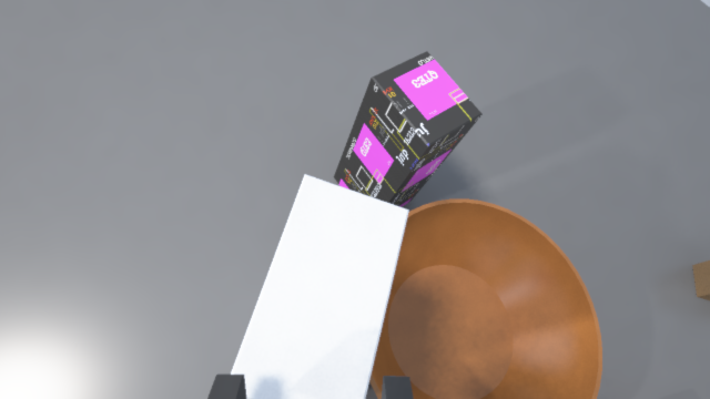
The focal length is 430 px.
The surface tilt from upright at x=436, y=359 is 90°.
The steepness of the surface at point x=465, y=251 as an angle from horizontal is 50°.
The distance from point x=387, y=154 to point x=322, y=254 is 0.118 m.
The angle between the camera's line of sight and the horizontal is 63°.
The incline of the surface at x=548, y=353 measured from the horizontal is 53°.
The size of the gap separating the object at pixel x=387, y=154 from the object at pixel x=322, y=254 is 0.056 m.
